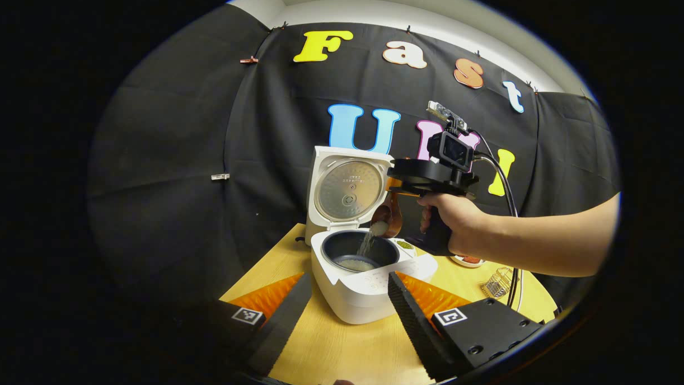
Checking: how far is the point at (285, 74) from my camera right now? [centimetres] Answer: 70.6cm
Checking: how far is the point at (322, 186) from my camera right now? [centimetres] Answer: 45.2cm
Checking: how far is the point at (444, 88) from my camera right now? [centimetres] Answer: 64.7cm
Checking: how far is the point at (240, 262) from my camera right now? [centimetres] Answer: 89.0cm
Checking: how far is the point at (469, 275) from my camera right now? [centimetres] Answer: 48.5cm
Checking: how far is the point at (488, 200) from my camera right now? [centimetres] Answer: 74.6cm
